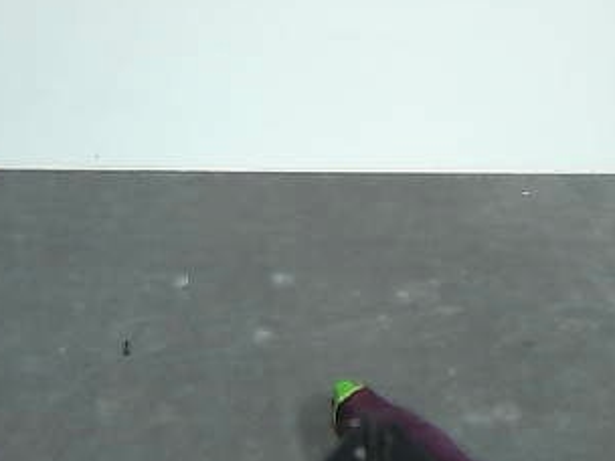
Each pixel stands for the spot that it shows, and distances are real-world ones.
> Now find how far the point at <599, 332> is from the point at <379, 415>.
0.198 m
> What is the direct line distance between the point at <61, 146> and the point at <302, 328>?
0.301 m
> Q: distance between the point at <330, 407> and the point at <357, 144>?
0.338 m
> How far into the scene is the point at <302, 328>, counting from the camera?
0.545 m
> Depth-wise, the point at <61, 146> or the point at <330, 407>: which comes first?
the point at <330, 407>
> For this image, is the camera closer to the point at <599, 332> or not, when compared with the point at <357, 144>? Reply YES or NO.
YES
> Please report the distance between the lens and the point at <282, 243>.
0.649 m
> How far back from the lens is the point at <379, 415>?
0.420 m
